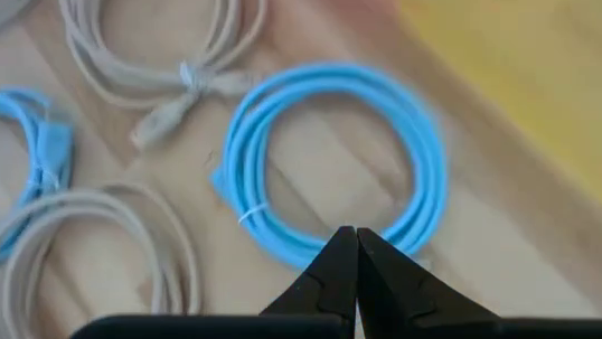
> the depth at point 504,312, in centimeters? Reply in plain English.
In camera coordinates, point 504,312 has a depth of 20.7 cm.
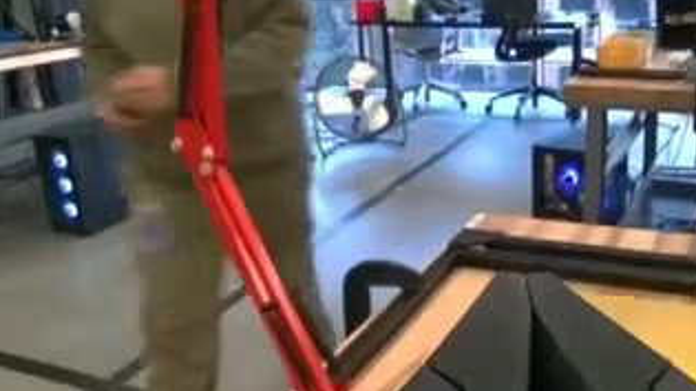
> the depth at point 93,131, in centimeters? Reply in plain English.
In camera coordinates, point 93,131 has a depth of 372.8 cm.
